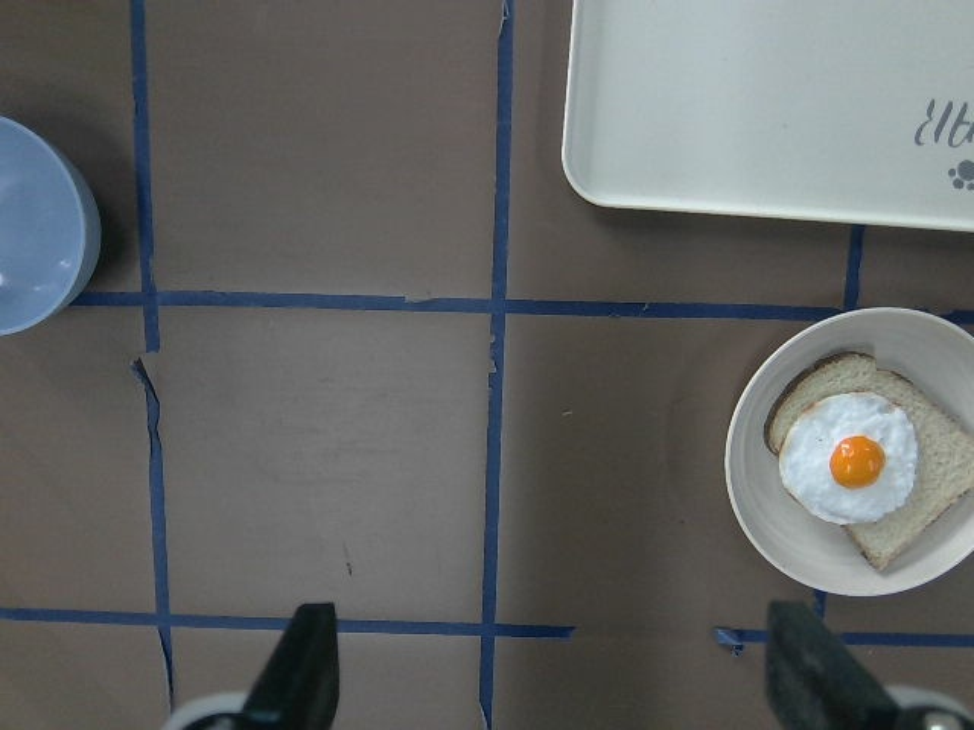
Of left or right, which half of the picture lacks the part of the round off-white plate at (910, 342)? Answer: Left
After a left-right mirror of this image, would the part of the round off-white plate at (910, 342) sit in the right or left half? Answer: Left
